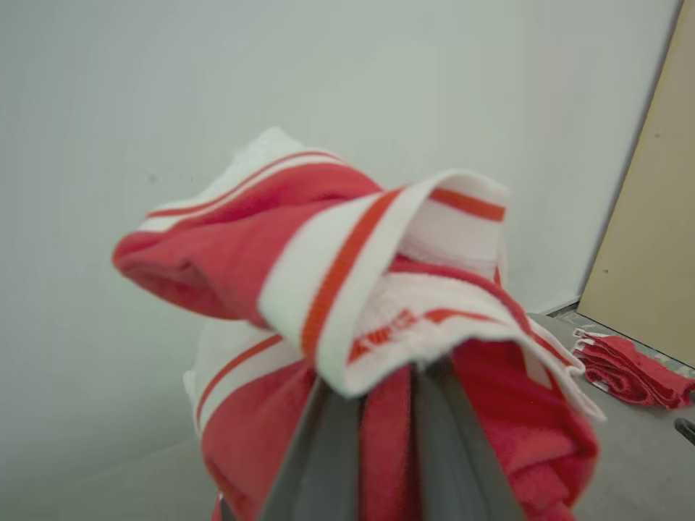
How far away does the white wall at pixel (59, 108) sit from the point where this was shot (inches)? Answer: 16.2in.
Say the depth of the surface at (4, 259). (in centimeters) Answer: 43.7cm.
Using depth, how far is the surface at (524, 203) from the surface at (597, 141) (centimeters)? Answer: 35.7cm.
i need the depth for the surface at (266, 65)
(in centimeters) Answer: 50.1cm.
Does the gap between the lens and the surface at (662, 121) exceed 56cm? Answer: Yes.
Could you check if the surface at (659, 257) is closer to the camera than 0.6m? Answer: No.
